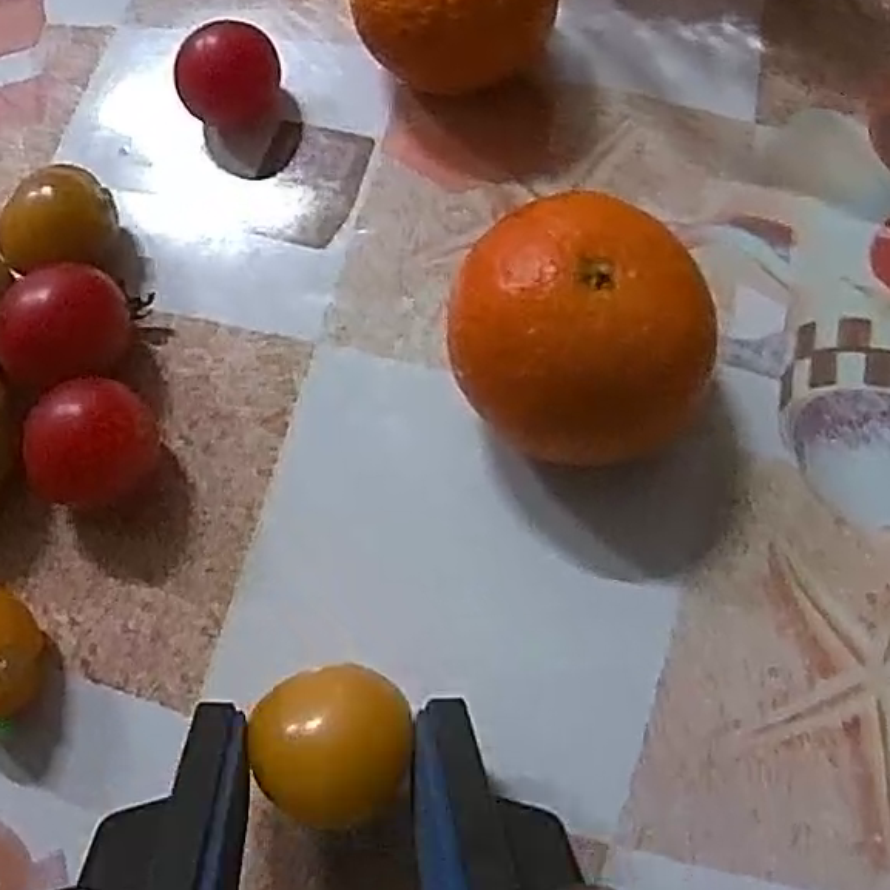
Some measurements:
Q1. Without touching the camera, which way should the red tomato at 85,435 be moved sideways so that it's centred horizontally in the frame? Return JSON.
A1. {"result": "right"}

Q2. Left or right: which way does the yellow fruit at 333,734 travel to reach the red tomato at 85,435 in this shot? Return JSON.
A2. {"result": "left"}

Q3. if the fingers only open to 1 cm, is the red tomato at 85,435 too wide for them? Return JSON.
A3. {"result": true}

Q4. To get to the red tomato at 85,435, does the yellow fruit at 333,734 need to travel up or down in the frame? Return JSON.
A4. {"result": "up"}

